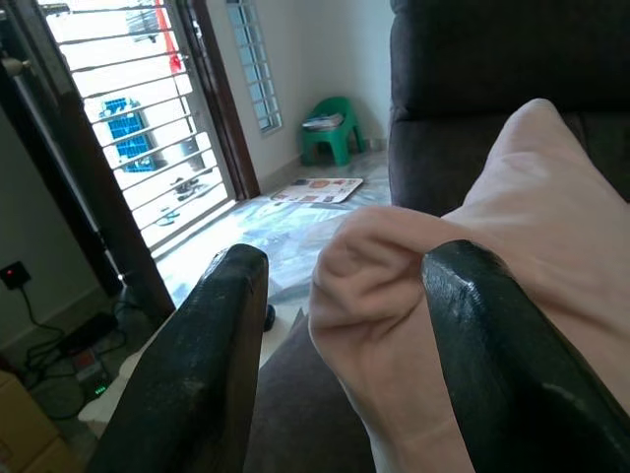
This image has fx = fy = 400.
In this image, the depth of point (314,389) is roughly 390 millimeters.
The distance separating point (598,216) and point (519,130) is roughly 163 millimeters.
Relative to the camera, point (519,130) sits at a depth of 418 millimeters.
In this image, the depth of point (450,259) is roughly 88 millimeters.
